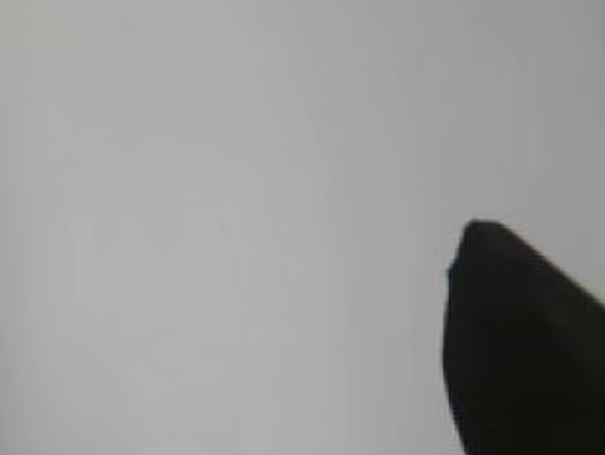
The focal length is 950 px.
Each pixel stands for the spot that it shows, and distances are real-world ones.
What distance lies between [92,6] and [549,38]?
0.199 meters

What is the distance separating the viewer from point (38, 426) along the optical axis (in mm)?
337

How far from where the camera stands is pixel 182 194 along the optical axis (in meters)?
0.377

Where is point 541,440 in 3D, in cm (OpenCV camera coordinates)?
(2.3, 2.0, 9.9)

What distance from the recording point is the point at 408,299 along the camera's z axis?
36.2 centimetres

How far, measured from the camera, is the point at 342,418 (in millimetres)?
342

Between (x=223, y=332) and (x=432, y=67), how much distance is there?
14.4 centimetres

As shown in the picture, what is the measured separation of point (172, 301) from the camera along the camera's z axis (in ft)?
1.175

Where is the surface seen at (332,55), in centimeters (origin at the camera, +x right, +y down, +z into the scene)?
(1.3, -7.3, 40.7)

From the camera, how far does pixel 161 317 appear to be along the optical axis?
0.355m

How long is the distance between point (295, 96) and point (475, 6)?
9.2 cm

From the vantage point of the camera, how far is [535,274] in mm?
107

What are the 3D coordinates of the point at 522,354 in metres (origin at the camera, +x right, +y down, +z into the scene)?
(0.022, 0.012, 0.102)

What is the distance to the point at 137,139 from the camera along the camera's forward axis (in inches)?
15.24

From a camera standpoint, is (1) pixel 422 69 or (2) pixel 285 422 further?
(1) pixel 422 69

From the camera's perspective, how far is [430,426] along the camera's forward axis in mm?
342

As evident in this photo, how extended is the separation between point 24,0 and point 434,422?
9.77 inches

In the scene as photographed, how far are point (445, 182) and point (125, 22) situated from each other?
0.508 feet
